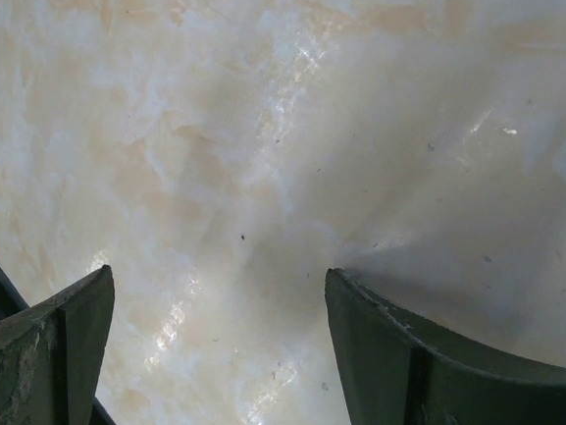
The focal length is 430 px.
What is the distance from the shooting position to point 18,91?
23.1cm

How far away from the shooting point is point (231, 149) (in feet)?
0.547

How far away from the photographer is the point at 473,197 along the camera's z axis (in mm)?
129

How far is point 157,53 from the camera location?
0.176 m

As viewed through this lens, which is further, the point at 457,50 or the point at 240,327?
the point at 240,327

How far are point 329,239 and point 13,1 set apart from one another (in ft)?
0.720

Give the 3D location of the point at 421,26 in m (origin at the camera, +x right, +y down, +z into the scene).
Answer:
(0.039, -0.053, 0.128)

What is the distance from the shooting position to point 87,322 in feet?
0.369

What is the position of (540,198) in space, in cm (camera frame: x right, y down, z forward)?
(6.8, -0.4, 12.2)

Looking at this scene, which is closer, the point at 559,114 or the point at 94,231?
the point at 559,114

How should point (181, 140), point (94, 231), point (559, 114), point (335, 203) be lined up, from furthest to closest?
point (94, 231) → point (181, 140) → point (335, 203) → point (559, 114)

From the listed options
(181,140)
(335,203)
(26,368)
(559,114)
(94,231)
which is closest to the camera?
(26,368)

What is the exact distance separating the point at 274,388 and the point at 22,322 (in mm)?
116

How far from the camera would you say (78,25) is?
197 mm

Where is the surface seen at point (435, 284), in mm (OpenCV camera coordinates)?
(47, 22, 139)

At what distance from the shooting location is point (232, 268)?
0.579 feet

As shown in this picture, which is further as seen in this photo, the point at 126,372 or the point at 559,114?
the point at 126,372

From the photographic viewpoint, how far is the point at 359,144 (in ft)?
0.467

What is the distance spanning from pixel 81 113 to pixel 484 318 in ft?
0.645

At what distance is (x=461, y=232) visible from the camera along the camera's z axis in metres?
0.132

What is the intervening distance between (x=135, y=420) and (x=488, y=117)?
227 millimetres
